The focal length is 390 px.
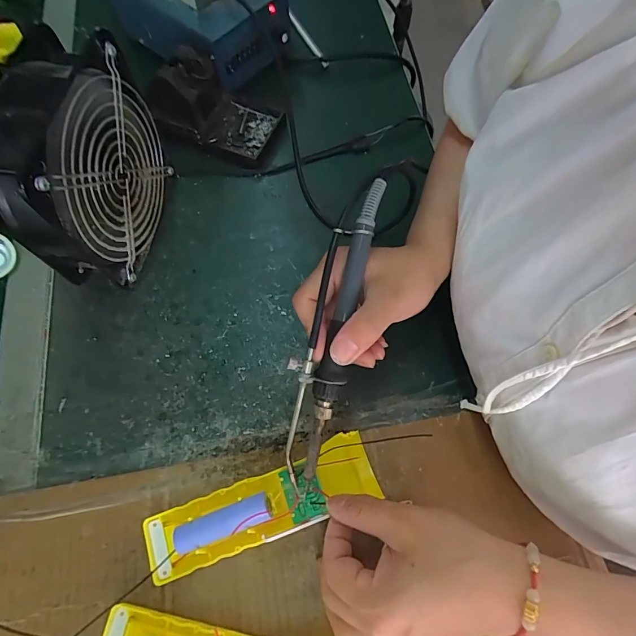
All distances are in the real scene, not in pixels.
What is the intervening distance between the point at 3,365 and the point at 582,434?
40.3 centimetres

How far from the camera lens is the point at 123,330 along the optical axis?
0.334 meters

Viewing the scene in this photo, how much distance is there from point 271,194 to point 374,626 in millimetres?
347

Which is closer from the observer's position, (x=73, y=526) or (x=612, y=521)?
(x=612, y=521)

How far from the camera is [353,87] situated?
45.9cm

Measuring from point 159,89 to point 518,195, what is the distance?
0.296m

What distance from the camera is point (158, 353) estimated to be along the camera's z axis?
1.084ft

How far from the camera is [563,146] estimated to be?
0.200 meters

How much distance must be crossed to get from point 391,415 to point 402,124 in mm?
301

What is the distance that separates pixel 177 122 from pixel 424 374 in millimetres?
322

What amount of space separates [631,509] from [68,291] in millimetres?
415

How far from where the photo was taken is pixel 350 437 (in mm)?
281

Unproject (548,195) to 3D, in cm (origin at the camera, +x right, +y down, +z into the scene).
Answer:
(12.2, -6.5, 20.9)

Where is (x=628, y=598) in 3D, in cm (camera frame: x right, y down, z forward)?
(14.8, 13.3, 18.8)

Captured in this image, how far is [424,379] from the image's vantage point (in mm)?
331

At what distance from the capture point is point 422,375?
0.332 meters

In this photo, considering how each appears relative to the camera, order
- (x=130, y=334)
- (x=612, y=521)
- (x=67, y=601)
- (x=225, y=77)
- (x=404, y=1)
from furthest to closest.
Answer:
(x=404, y=1) → (x=225, y=77) → (x=130, y=334) → (x=67, y=601) → (x=612, y=521)

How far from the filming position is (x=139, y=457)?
0.983ft

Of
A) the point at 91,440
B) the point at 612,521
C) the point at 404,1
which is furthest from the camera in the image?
the point at 404,1

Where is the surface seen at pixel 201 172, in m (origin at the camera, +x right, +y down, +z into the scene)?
(-0.115, -0.144, 0.390)

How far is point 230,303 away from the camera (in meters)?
0.352

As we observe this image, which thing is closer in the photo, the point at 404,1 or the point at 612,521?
the point at 612,521
